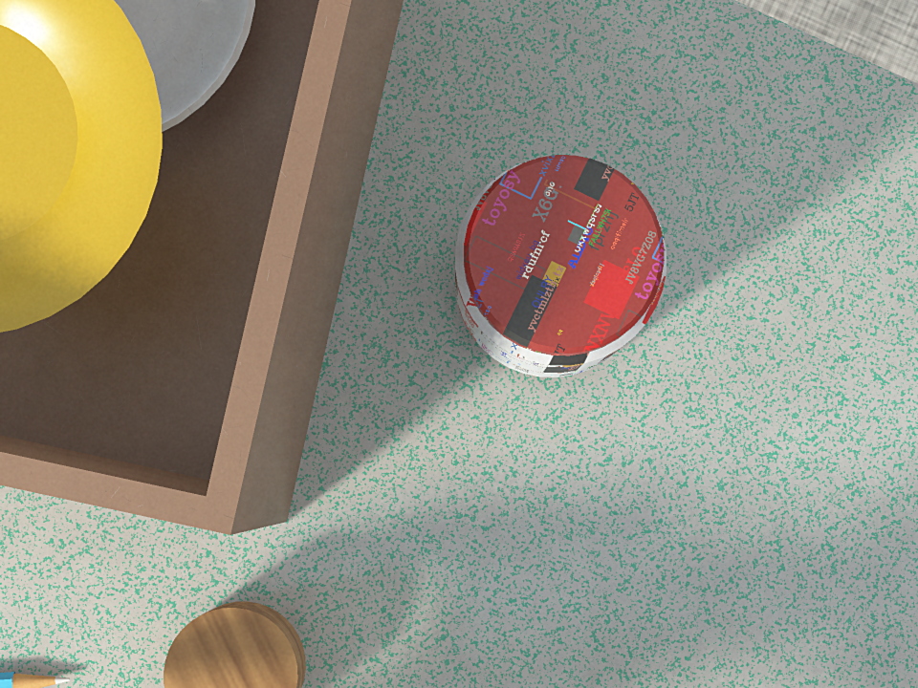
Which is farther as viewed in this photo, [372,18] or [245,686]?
[245,686]

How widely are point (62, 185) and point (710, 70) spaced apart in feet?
0.960

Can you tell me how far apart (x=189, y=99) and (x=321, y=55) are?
0.160 meters

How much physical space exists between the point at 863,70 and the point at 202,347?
1.040 ft

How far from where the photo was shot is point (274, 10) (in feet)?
2.289

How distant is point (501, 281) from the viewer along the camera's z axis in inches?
23.43

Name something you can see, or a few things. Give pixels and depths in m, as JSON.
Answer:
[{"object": "jar", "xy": [558, 265], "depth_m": 0.596}]

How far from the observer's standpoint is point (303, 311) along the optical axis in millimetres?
580

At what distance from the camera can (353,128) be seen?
613mm

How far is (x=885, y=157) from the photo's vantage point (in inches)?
27.37

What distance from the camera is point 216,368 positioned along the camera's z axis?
684 mm

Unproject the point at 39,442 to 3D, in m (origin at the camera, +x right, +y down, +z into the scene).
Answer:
(-0.182, 0.043, 0.681)

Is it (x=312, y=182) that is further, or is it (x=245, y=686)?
(x=245, y=686)

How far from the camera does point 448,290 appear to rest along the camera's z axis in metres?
0.690

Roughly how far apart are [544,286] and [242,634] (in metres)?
0.192

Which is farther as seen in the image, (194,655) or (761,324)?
(761,324)

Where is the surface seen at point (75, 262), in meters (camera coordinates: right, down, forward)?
(-0.138, -0.029, 0.566)

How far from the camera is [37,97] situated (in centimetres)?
56.9
